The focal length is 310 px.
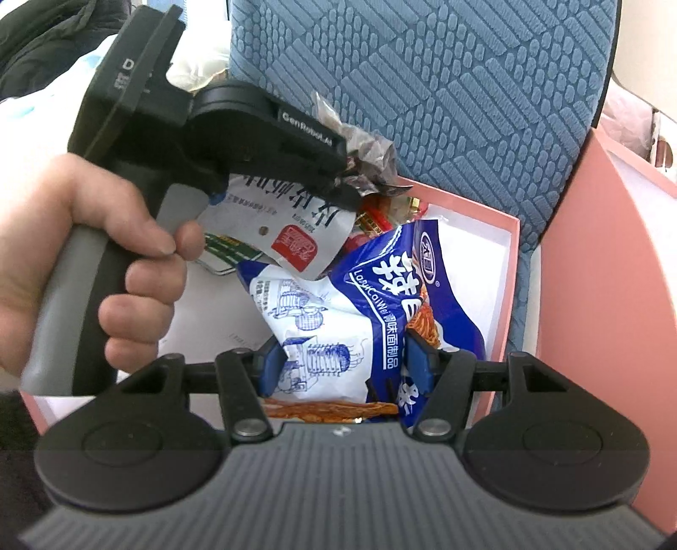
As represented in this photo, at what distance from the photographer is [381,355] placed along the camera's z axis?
115mm

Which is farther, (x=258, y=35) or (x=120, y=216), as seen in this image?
(x=258, y=35)

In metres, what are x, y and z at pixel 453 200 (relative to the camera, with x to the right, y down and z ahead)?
(0.113, -0.069, 0.320)

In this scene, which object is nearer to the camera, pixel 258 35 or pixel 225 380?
pixel 225 380

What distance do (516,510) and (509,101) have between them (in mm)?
295

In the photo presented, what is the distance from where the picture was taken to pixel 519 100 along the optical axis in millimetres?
226

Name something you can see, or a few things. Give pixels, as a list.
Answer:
- pink box (514, 254)
- blue bag (360, 313)

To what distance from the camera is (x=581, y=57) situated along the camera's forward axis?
0.608 feet

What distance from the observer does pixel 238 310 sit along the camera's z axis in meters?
0.276

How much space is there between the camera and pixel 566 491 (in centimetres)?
3.3

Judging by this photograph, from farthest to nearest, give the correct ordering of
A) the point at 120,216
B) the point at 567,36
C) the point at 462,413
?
the point at 567,36 > the point at 120,216 > the point at 462,413

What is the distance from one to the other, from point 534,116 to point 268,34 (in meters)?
0.290

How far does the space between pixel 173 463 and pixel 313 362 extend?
0.071 metres

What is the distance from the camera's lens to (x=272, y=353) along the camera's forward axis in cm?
10.1

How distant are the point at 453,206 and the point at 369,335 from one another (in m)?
0.253

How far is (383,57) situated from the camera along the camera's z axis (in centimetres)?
25.7

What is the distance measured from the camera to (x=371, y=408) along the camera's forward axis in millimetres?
114

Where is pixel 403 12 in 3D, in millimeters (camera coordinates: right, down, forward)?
(51, -230, 219)
